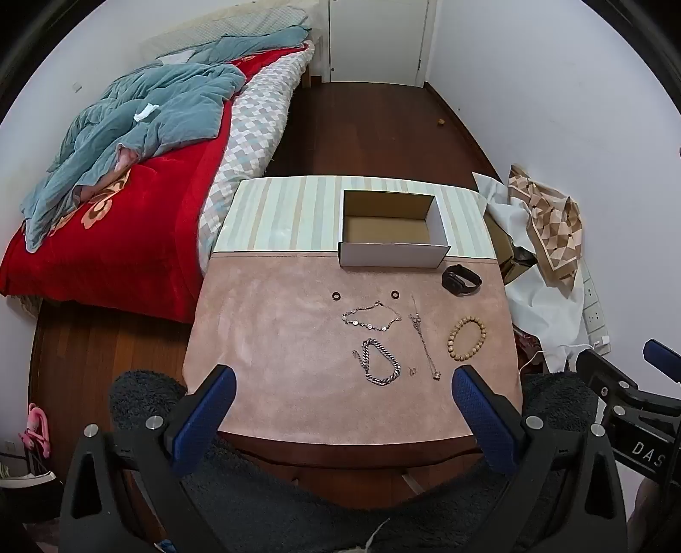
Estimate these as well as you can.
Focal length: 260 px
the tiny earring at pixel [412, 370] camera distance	14.8 inches
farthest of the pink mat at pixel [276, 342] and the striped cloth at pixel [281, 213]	the striped cloth
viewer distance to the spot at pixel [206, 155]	22.0 inches
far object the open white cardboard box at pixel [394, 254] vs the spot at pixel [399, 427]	the open white cardboard box at pixel [394, 254]
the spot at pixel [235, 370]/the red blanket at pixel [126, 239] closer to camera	the spot at pixel [235, 370]
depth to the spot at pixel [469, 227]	20.4 inches
